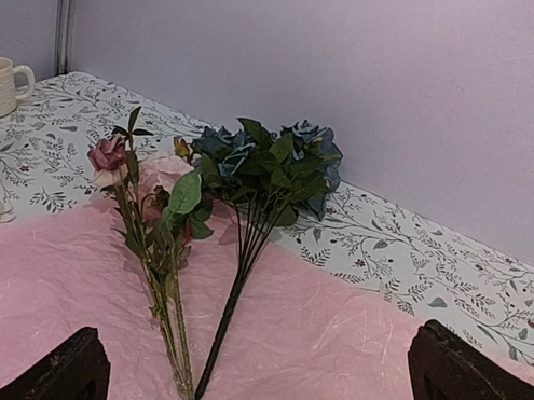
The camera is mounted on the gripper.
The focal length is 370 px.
If the gripper slid straight sideways into the green leaf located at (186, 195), which side of the green leaf, as the camera sees it, would take the hit, left or right? right
If a marble started at the green leaf and rolled straight toward the left edge of the photo, would it cross the photo's centre line? no
